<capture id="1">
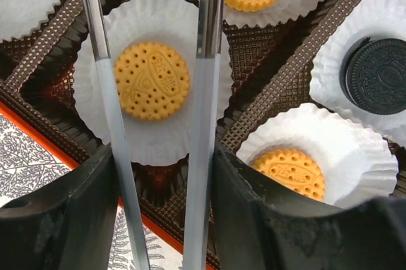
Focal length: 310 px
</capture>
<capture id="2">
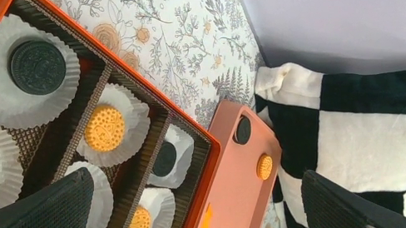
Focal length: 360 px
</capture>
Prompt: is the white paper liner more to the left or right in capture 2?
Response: left

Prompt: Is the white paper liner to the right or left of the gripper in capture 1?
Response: right

